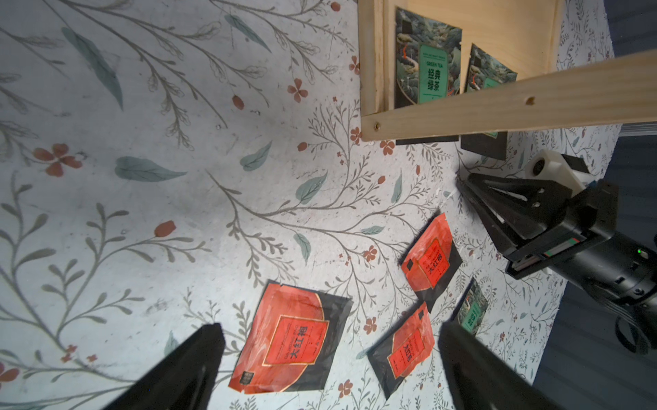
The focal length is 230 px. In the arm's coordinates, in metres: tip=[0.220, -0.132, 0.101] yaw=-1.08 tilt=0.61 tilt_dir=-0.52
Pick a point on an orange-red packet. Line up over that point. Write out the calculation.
Orange-red packet: pixel (432, 261)
Spot straight below the gripper: (266, 260)
Gap right in the picture ~ 0.184 m
Gap up in the picture ~ -0.036 m
Picture right, in the arm's axes = (cos(yaw), sin(yaw)) = (cos(-1.08), sin(-1.08)) = (0.471, -0.882)
Picture up, in the arm's axes = (-sin(yaw), cos(yaw)) = (0.882, 0.471)
Move = gap right * picture right + gap up * picture up = 0.184 * (0.471, -0.882) + (-0.036) * (0.882, 0.471) = (0.055, -0.179) m
Goal = tip + move = (0.220, -0.132) + (0.055, -0.179) = (0.275, -0.311) m
Length of the move = sqrt(0.055**2 + (-0.179)**2) = 0.187 m
Already lined up (within 0.02 m)? 0.187 >= 0.02, so no
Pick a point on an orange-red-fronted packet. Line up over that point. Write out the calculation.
Orange-red-fronted packet: pixel (286, 357)
Spot straight below the gripper: (266, 260)
Gap right in the picture ~ 0.011 m
Gap up in the picture ~ -0.081 m
Picture right, in the arm's axes = (cos(yaw), sin(yaw)) = (cos(-1.08), sin(-1.08)) = (0.471, -0.882)
Picture up, in the arm's axes = (-sin(yaw), cos(yaw)) = (0.882, 0.471)
Move = gap right * picture right + gap up * picture up = 0.011 * (0.471, -0.882) + (-0.081) * (0.882, 0.471) = (-0.066, -0.048) m
Goal = tip + move = (0.220, -0.132) + (-0.066, -0.048) = (0.154, -0.180) m
Length of the move = sqrt((-0.066)**2 + (-0.048)**2) = 0.082 m
Already lined up (within 0.02 m)? 0.082 >= 0.02, so no
